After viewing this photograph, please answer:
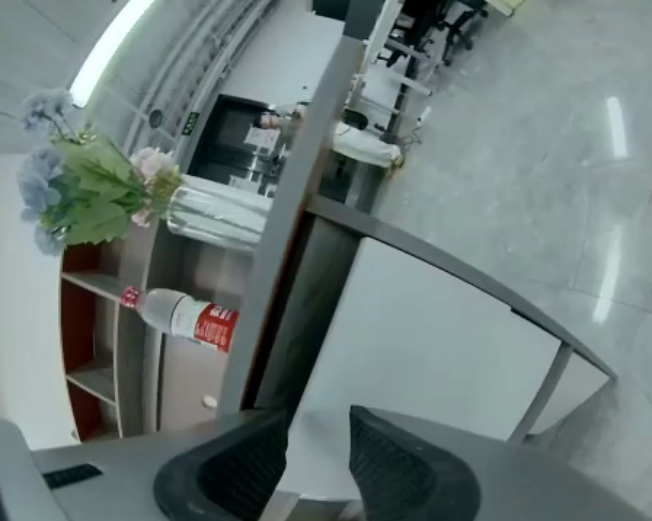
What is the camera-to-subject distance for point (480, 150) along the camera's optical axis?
1.042 meters

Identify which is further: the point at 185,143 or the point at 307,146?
the point at 185,143

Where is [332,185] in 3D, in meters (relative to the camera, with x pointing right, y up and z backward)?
(0.103, 1.132, -3.295)

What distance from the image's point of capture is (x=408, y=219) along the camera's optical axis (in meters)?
1.736

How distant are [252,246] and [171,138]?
3478 millimetres

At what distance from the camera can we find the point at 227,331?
26.4 cm

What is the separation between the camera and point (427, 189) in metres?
1.568

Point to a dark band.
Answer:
[303, 291]

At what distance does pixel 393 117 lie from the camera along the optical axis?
10.267 feet

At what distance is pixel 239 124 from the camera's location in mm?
3126

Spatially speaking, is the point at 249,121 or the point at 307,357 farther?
the point at 249,121

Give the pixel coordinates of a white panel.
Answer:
[456, 335]

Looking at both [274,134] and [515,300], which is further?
[274,134]

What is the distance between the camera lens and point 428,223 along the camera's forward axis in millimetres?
1388

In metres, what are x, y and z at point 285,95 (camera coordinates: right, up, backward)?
(-0.591, 2.638, -3.126)

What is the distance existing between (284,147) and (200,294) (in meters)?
3.253

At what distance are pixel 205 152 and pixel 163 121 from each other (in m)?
0.855

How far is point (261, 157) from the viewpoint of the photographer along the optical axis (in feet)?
10.454

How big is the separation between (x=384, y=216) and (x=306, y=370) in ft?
7.683
